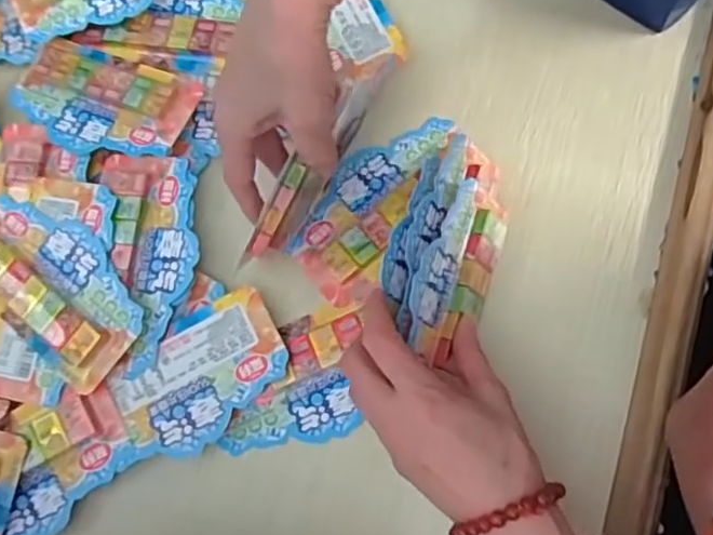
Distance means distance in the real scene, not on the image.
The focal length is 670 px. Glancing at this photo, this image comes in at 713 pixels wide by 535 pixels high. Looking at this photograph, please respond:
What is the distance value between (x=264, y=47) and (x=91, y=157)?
21.6cm

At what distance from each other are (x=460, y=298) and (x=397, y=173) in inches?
4.34

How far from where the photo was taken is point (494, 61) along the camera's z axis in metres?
0.466

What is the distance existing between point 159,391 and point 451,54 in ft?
0.989

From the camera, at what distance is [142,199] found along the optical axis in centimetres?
45.6

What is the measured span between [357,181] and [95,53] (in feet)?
0.705

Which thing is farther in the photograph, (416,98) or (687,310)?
(416,98)

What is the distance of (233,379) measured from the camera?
16.70 inches

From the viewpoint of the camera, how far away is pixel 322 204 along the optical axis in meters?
0.465

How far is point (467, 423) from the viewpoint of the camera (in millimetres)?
330

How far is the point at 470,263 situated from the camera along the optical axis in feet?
1.343

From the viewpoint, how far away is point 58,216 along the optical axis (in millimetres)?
452

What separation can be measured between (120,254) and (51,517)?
0.547ft

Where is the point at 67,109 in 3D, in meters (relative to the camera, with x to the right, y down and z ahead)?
(-0.207, -0.113, 0.484)

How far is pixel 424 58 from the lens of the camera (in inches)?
18.53

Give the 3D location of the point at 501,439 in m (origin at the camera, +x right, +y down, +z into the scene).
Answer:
(0.072, 0.085, 0.330)

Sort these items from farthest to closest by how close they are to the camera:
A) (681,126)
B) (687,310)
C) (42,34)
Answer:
(42,34) → (681,126) → (687,310)

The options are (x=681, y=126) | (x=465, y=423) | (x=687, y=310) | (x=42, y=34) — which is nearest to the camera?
(x=465, y=423)

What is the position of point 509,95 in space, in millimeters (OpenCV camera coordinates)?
(108, -121, 464)

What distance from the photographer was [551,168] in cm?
45.0

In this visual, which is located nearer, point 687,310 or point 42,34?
point 687,310

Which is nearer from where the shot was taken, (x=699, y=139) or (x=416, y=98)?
(x=699, y=139)

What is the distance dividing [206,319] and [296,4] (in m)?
0.212
